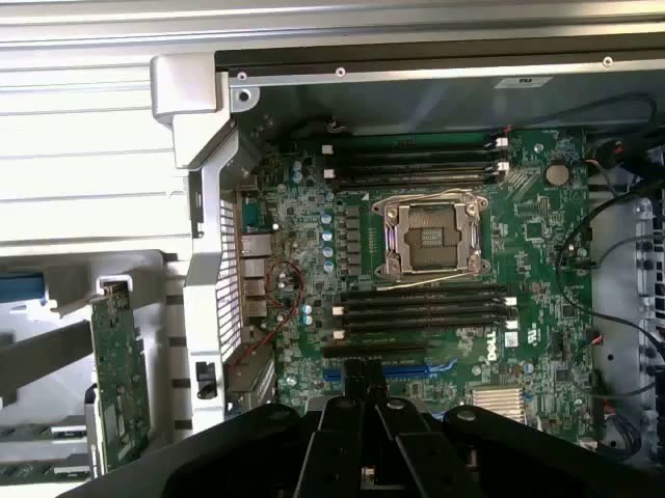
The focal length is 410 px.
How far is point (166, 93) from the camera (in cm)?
20.8
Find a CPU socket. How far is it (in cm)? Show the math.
Location: (432, 228)
Endpoints: (385, 237), (479, 231)
Size in the image = √((479 - 385)² + (237 - 231)²) = 94 px
Physical size ≈ 8.1 cm
Depth = focal length · physical size / size in the image = 410 · 8.1 / 94 = 35.3 cm
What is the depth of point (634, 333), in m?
0.366
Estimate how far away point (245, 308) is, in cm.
33.4
